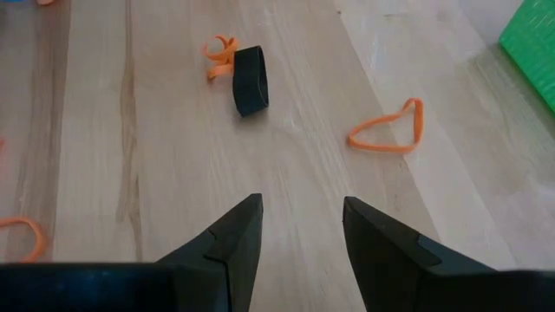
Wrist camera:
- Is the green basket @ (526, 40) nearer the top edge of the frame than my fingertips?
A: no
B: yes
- B
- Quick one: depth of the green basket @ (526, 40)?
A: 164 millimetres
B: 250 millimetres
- B
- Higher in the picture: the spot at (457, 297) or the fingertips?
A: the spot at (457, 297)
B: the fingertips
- B
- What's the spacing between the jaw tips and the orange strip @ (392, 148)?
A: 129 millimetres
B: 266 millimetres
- A
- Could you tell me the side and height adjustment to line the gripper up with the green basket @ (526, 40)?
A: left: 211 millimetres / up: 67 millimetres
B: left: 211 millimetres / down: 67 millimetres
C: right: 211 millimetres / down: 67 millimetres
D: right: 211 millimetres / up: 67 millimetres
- D
